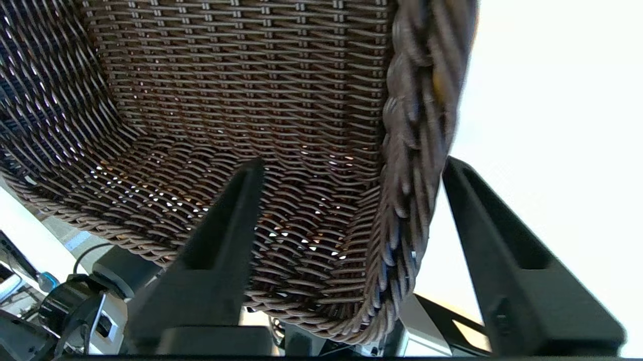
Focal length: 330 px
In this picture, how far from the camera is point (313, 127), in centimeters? I'd say 25.8 centimeters.
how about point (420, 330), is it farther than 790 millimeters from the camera No.
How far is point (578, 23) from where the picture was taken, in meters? 0.188 meters, roughly.
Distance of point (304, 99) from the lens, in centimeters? The depth is 25.0 centimeters.
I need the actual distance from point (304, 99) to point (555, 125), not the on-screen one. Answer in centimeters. Best guess: 17.8 centimeters.
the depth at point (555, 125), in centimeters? 22.0 centimeters.
